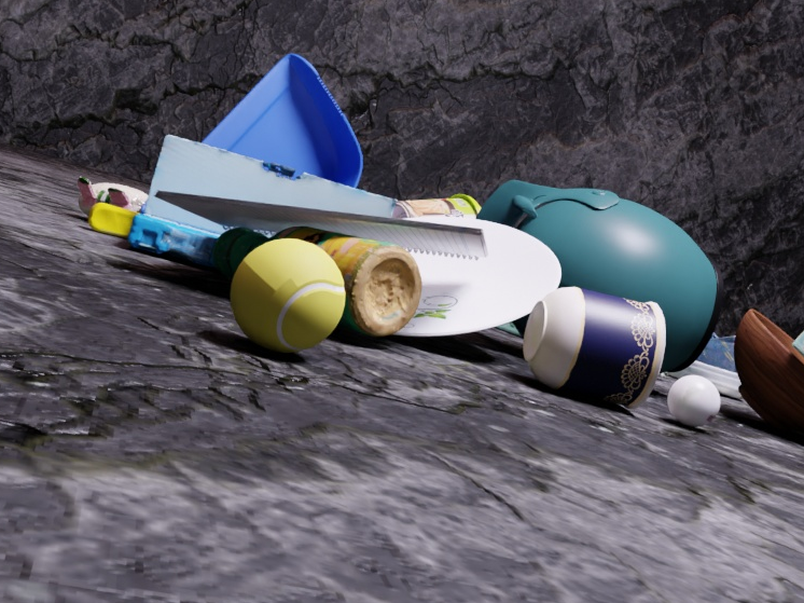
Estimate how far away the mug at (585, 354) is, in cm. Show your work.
Edge pixels: (524, 333), (663, 360)
Real size ~ 11.3 cm
Size in the image = sqrt((663 - 524)**2 + (360 - 333)**2) = 142 px
Focal length ~ 990 px
Depth = focal length * real size / size in the image = 990 * 11.3 / 142 = 78.8 cm
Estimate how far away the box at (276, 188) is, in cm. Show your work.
Edge pixels: (160, 154), (392, 215)
Real size ~ 23.1 cm
Size in the image = sqrt((392 - 160)**2 + (215 - 154)**2) = 240 px
Depth = focal length * real size / size in the image = 990 * 23.1 / 240 = 95.3 cm
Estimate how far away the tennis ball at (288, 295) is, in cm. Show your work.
Edge pixels: (230, 295), (346, 295)
Real size ~ 6.7 cm
Size in the image = 346 - 230 = 116 px
Depth = focal length * real size / size in the image = 990 * 6.7 / 116 = 57.2 cm
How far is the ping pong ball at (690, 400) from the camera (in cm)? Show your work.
Edge pixels: (667, 400), (720, 400)
Real size ~ 4.2 cm
Size in the image = 720 - 667 = 53 px
Depth = focal length * real size / size in the image = 990 * 4.2 / 53 = 78.5 cm
